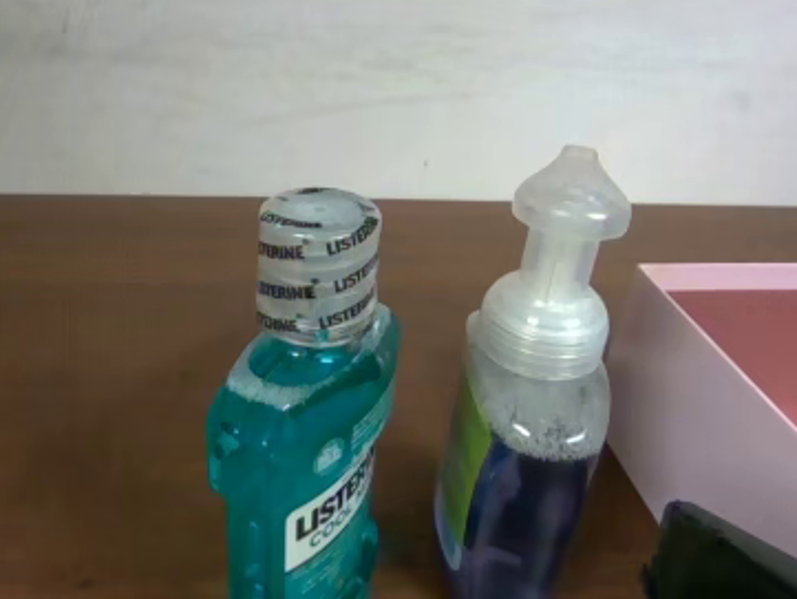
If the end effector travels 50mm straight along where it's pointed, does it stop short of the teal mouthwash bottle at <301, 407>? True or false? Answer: True
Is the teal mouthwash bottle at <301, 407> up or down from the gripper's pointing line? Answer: Down
